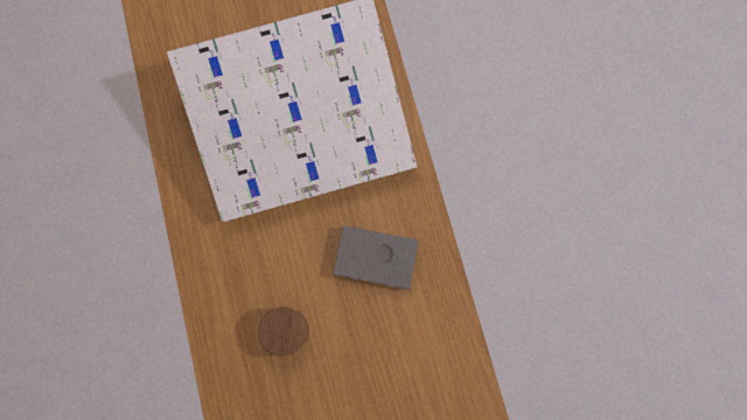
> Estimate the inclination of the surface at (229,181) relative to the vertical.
approx. 69 deg
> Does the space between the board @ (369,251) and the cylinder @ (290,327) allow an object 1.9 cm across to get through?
yes
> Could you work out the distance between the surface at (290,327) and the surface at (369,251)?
approx. 8.8 cm
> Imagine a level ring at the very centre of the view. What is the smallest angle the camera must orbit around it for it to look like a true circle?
approx. 11 deg
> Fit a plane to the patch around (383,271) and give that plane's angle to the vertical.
approx. 90 deg
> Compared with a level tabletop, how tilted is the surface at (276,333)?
approx. 0 deg
